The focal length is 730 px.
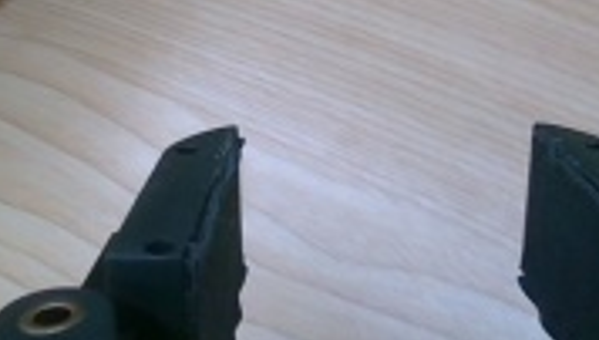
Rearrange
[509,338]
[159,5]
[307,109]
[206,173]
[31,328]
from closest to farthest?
[31,328], [206,173], [509,338], [307,109], [159,5]

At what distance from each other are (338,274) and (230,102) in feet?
0.18

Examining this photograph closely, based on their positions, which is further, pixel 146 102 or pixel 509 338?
pixel 146 102

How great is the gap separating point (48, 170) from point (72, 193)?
1.0 cm

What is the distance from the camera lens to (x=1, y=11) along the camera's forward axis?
8.48 inches

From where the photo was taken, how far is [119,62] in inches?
7.74

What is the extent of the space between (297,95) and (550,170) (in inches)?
3.88

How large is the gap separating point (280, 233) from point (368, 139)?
0.03 metres

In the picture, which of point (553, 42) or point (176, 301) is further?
point (553, 42)

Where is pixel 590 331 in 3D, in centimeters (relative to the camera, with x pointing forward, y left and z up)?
(8.0, -3.2, -1.8)

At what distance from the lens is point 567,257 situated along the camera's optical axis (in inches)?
3.37

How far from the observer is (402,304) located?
147mm

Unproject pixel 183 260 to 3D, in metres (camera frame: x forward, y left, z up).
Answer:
(0.071, 0.011, -0.009)

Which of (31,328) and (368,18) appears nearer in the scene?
(31,328)

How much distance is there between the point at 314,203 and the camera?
0.16 m

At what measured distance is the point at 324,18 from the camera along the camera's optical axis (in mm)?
196

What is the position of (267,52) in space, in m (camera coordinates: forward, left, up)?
(0.191, 0.008, 0.031)

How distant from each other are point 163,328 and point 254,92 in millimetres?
117

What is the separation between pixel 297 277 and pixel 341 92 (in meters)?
0.05

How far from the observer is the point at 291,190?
0.17 m

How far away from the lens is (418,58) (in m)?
0.18

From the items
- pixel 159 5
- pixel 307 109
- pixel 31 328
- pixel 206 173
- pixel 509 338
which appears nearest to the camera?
pixel 31 328

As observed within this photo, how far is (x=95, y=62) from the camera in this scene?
19.8 cm
